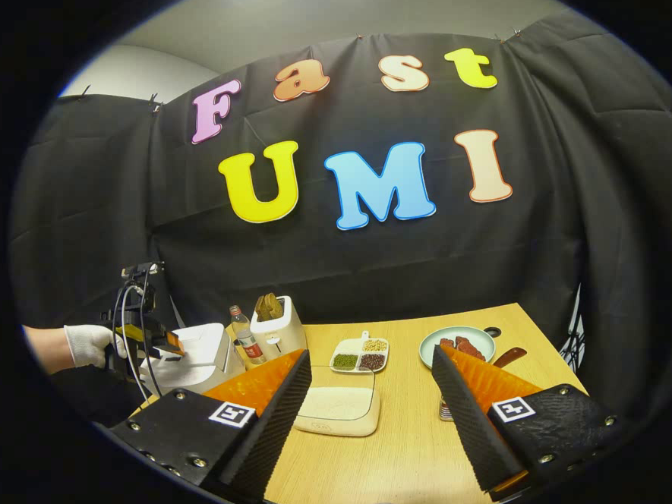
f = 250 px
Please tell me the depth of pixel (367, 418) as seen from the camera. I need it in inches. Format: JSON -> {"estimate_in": 13.7}
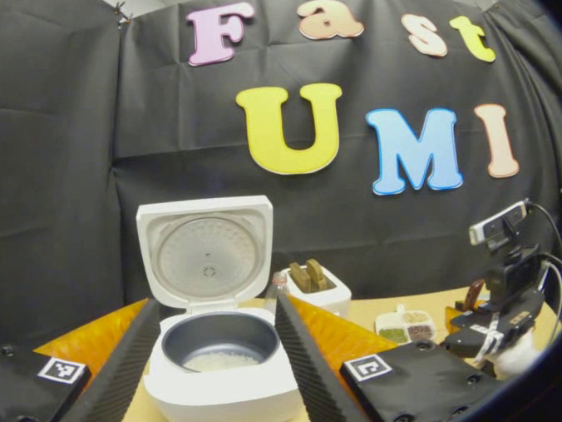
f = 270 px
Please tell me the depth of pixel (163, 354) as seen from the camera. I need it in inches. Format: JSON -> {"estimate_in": 14.6}
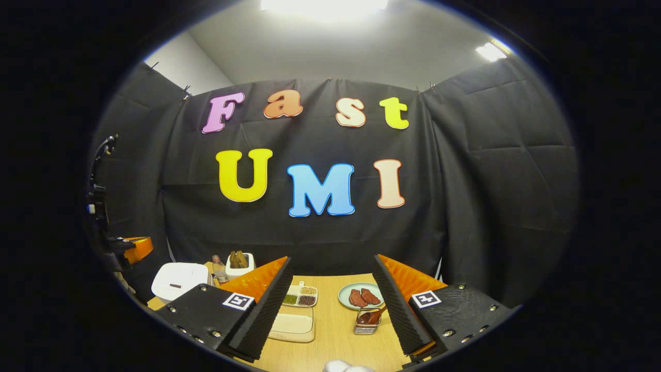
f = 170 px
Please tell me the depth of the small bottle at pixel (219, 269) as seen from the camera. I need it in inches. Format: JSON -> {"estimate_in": 18.5}
